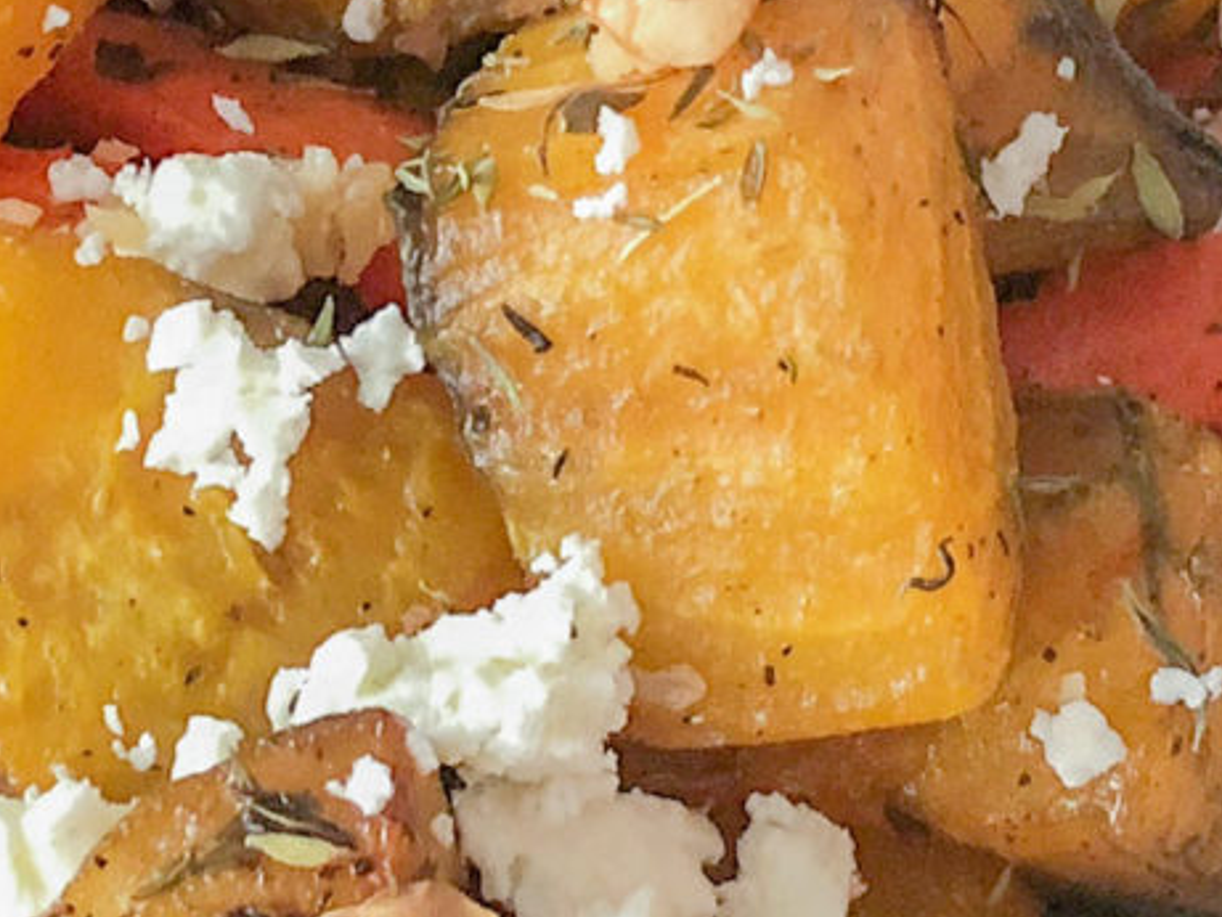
Q: Measure the straight-line distance from the golden beet cube at column 740, row 356 to the spot at pixel column 144, row 104. In cm, please.
A: 4.0 cm
Q: Estimate depth: the spot at pixel column 613, row 494. In cm, please.
A: 18.2 cm
Q: How far back from the lens is the spot at pixel column 1119, row 454, in cm?
A: 19.1 cm
Q: Estimate the distance between the camera and the golden beet cube at column 740, row 356. In cm, please.
A: 18.1 cm
Q: how far away is the spot at pixel column 934, row 467 from the camera in this shot
In cm, please.
A: 18.0 cm
